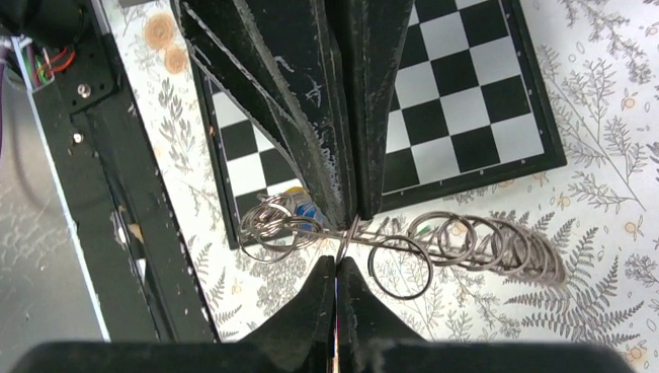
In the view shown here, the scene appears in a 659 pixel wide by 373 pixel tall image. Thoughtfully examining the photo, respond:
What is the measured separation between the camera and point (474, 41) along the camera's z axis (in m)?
0.391

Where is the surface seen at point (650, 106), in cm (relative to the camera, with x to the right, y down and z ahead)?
(27.5, -6.8, 37.0)

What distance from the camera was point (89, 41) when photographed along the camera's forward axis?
1.665ft

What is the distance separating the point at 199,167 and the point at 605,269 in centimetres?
40.0

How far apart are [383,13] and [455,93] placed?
304mm

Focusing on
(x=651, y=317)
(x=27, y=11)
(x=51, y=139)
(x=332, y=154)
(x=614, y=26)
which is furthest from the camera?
(x=51, y=139)

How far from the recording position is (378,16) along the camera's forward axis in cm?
10.6

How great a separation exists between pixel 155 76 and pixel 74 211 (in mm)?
179

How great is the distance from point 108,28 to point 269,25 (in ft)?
1.660

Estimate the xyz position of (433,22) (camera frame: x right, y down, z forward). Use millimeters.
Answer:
(94, -147, 401)

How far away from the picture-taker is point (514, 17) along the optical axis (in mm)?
384

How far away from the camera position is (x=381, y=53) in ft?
0.366

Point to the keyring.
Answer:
(514, 252)

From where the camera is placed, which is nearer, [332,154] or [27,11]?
[332,154]

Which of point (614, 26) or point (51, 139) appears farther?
point (51, 139)

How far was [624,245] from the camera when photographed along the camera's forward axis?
36.5cm

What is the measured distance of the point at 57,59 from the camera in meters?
0.515

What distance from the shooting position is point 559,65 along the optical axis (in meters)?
0.391
